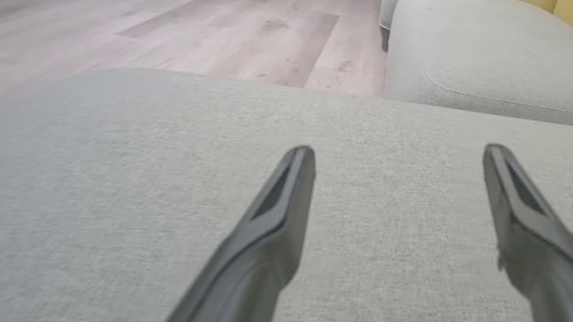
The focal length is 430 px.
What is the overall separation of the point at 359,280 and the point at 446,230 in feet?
0.227

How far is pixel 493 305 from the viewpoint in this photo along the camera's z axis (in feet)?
0.700

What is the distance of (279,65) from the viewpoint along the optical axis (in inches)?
61.14

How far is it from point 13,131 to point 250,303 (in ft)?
1.173

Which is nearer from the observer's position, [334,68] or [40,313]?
[40,313]

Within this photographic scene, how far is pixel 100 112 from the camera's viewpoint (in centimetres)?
39.8

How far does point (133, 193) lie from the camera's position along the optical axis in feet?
0.968

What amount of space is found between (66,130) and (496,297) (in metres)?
0.329

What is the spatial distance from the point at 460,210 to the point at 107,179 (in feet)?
0.752

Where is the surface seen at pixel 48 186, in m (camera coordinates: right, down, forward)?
(-0.142, 0.014, 0.304)

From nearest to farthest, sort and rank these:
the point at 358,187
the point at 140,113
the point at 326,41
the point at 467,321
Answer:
the point at 467,321, the point at 358,187, the point at 140,113, the point at 326,41

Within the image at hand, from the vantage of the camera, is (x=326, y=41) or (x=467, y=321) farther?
(x=326, y=41)

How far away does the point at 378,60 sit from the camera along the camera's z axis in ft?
5.593

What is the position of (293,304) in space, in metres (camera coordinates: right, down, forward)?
(0.004, 0.070, 0.221)

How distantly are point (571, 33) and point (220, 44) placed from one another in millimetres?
1232

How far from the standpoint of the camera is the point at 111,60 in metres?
1.481

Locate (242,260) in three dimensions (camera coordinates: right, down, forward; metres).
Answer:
(-0.007, 0.016, 0.076)

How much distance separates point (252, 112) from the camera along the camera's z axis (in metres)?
0.402

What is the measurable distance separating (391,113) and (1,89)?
117.2cm

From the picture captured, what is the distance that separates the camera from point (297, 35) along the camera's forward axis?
1.903 metres

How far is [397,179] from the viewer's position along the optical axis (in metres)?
0.306

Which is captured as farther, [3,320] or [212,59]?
[212,59]

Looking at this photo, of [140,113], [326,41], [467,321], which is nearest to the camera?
[467,321]
